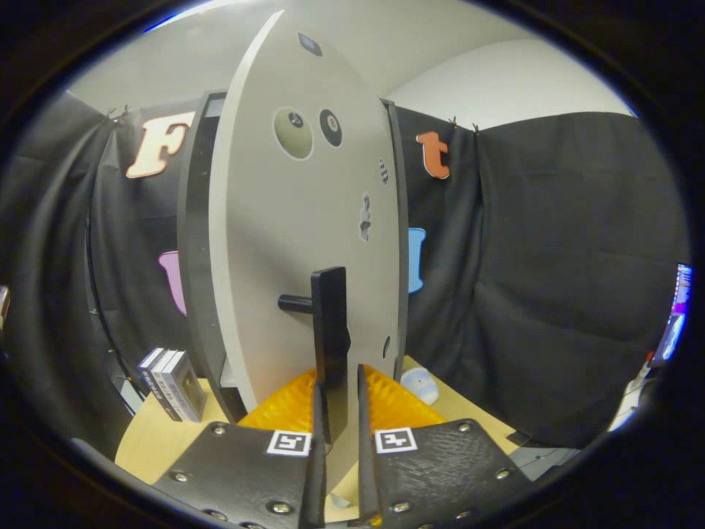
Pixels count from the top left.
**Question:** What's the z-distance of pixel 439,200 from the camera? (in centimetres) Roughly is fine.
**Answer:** 104 cm

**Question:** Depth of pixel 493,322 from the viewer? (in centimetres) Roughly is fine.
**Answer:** 106 cm

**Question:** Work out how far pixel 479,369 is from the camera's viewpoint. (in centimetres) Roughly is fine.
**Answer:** 110 cm

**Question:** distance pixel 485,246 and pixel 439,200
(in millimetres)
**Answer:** 375 mm

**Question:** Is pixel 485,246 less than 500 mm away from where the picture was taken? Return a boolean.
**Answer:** false

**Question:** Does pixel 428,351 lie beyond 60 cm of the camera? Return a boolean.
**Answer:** true

